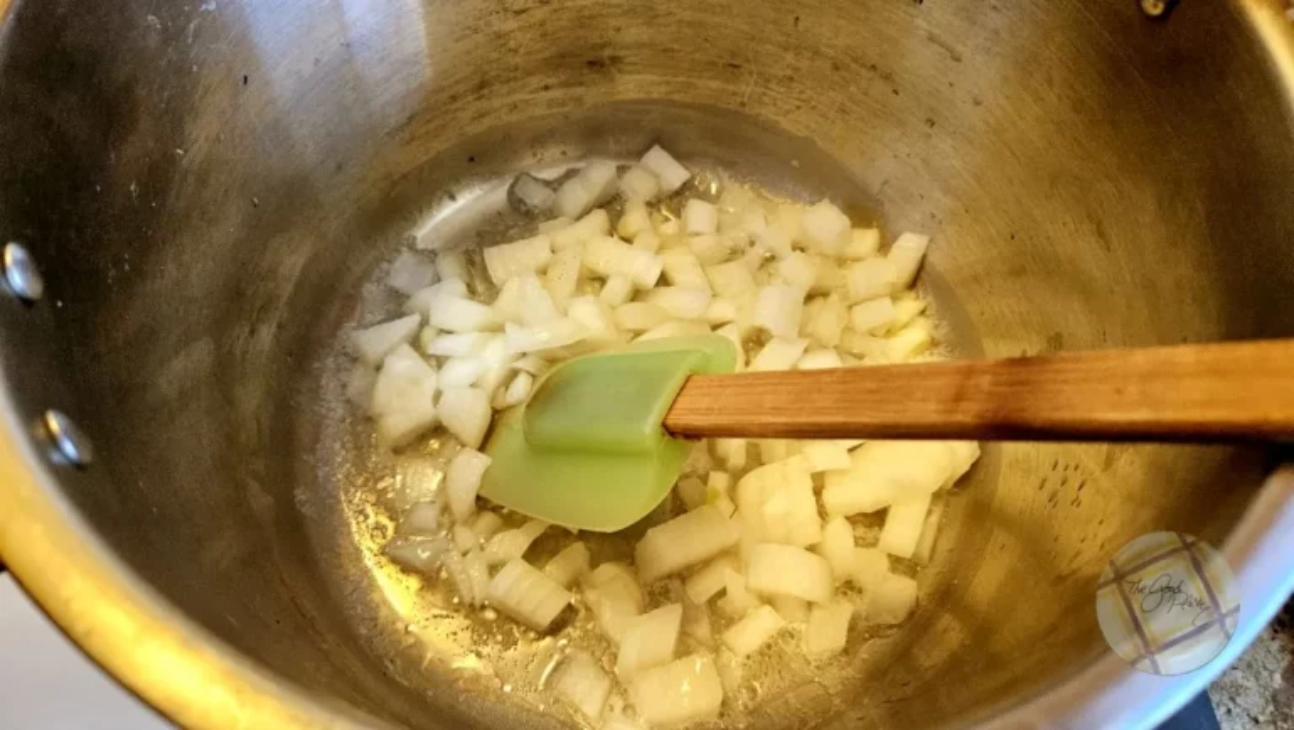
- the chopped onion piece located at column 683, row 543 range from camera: 36 centimetres
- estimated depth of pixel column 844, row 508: 37 centimetres
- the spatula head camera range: 35 centimetres
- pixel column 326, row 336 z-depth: 41 centimetres
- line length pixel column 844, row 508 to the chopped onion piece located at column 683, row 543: 5 centimetres
